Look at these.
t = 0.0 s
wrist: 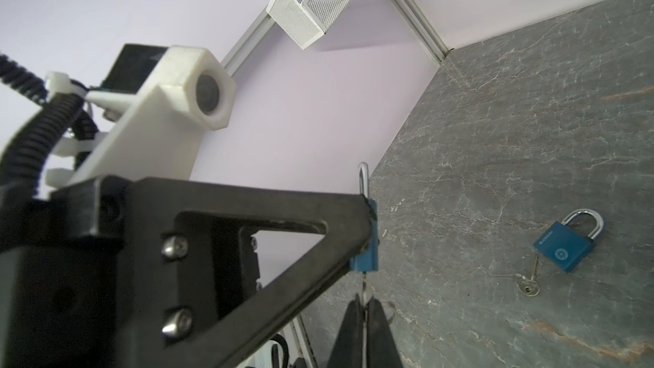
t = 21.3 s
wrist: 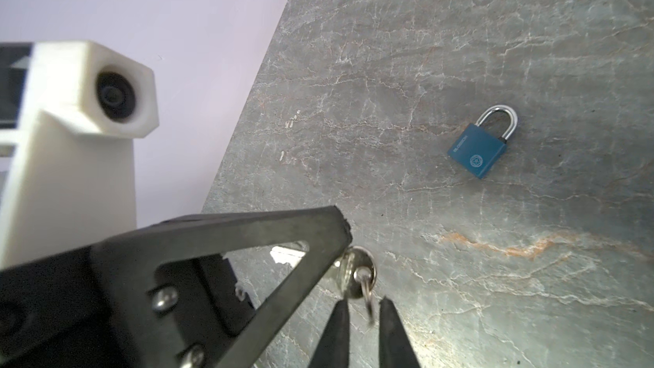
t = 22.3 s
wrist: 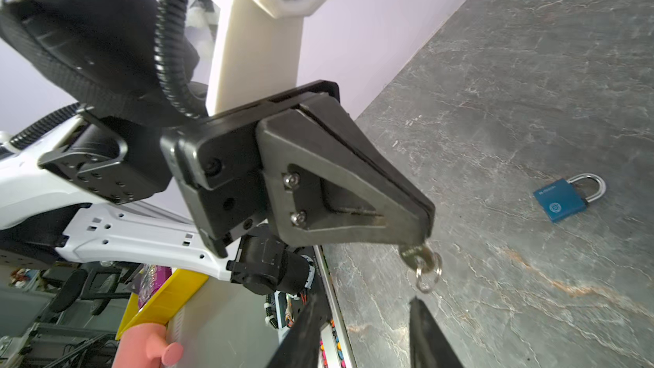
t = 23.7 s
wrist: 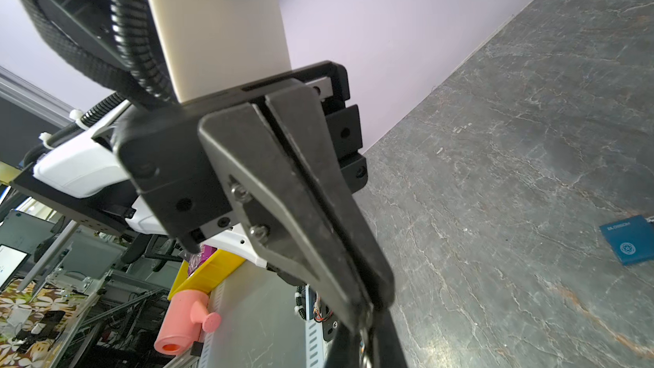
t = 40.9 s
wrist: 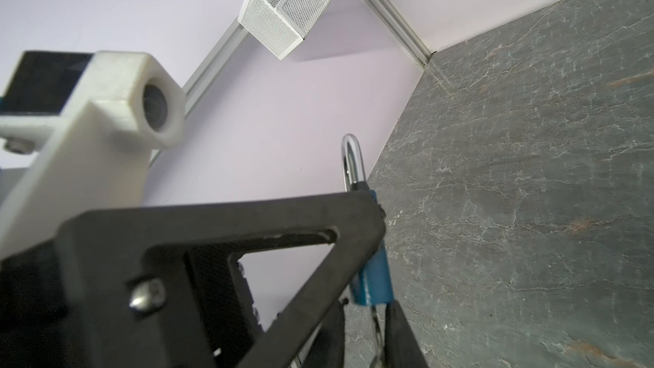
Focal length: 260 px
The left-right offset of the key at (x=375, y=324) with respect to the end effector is 0.5 centimetres to the right.
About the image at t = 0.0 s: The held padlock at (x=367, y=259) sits 1.9 centimetres from the gripper's fingertips.
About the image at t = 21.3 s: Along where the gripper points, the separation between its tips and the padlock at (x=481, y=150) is 14.8 centimetres.
